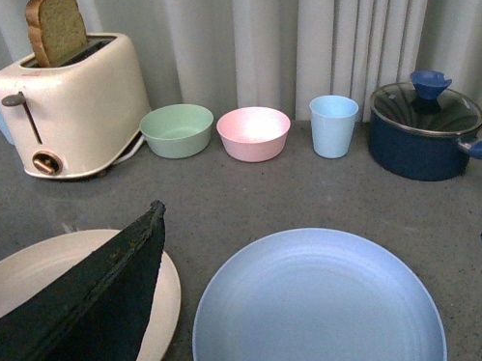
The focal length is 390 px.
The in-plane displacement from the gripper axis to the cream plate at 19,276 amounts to 28.7 cm left and 25.5 cm down.
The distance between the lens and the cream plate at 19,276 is 39.3 cm.
